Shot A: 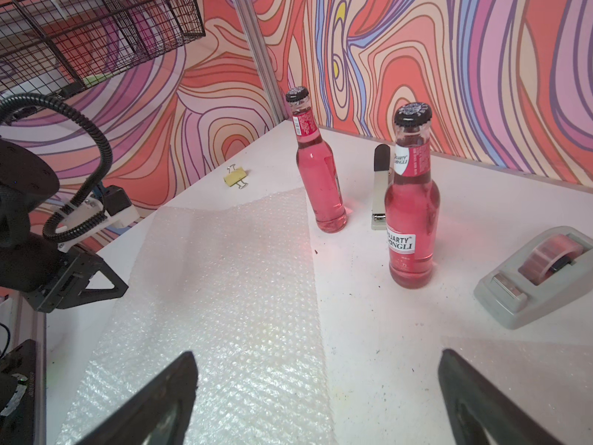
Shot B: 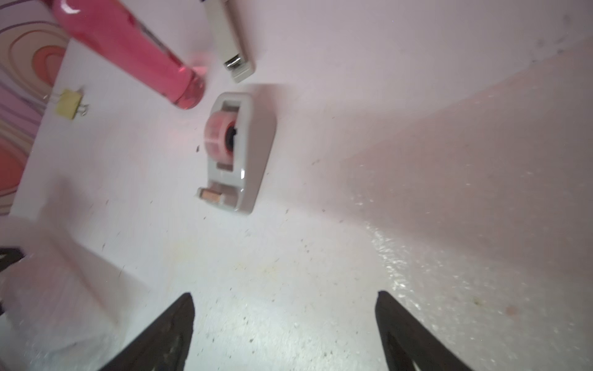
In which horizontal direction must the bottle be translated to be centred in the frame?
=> Right
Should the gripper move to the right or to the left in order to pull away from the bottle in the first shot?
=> Left
